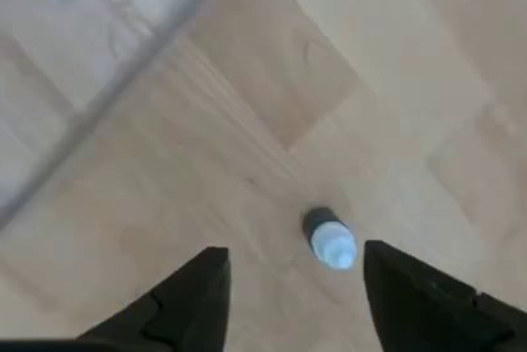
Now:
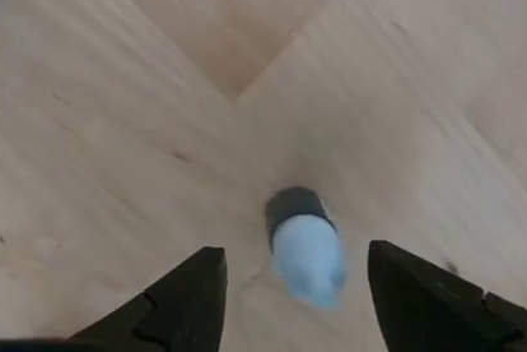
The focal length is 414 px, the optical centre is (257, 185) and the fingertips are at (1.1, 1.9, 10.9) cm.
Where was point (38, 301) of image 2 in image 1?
[139, 275]
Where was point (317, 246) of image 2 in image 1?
[338, 239]
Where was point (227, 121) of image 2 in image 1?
[283, 163]
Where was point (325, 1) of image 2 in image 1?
[346, 95]
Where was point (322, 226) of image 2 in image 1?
[341, 228]
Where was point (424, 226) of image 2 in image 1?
[402, 233]
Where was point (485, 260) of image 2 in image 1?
[439, 256]
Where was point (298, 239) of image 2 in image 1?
[326, 235]
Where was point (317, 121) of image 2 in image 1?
[338, 166]
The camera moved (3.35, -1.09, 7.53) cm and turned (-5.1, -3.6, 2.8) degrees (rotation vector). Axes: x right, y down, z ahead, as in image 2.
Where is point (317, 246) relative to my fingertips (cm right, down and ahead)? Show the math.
In image 1: (338, 239)
Lens distortion: small
With the camera's turn undone = (338, 239) rotated by (5.1, 3.6, -2.8) degrees = (366, 198)
Shift in x = 366 - 317 = 49 px
Pixels from centre = 366 - 257 = 109 px
Depth = (focal length × move right - pixels from centre × move ahead) / shift = (414 × 3.35 - 109 × 7.53) / 49 = (1386.9 - 820.77) / 49 = 566.13 / 49 = 11.6 cm
Right of the camera = (x - centre x) × depth / focal length = (317 - 257) × 11.6 / 414 = 1.7 cm
Down from the camera = (y - centre y) × depth / focal length = (246 - 185) × 11.6 / 414 = 1.7 cm
From the fingertips = (right, down, depth) - fingertips = (1.7, 1.7, 11.6) - (1.1, 1.9, 10.9) = (0.6, -0.2, 0.7) cm
If I closed now, would that point be between the fingertips? maybe
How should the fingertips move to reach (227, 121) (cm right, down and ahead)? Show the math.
In image 1: (283, 163)
Lens distortion: small
With the camera's turn undone = (283, 163) rotated by (5.1, 3.6, -2.8) degrees = (308, 124)
Shift in x = 308 - 227 = 81 px
Pixels from centre = 308 - 257 = 51 px
Depth = (focal length × move right - pixels from centre × move ahead) / shift = (414 × 3.35 - 51 × 7.53) / 81 = (1386.9 - 384.03) / 81 = 1002.87 / 81 = 12.4 cm
Right of the camera = (x - centre x) × depth / focal length = (227 - 257) × 12.4 / 414 = -0.9 cm
Down from the camera = (y - centre y) × depth / focal length = (121 - 185) × 12.4 / 414 = -1.9 cm
From the fingertips = (right, down, depth) - fingertips = (-0.9, -1.9, 12.4) - (1.1, 1.9, 10.9) = (-2.0, -3.8, 1.5) cm
If I closed now, would that point be between the fingertips? no
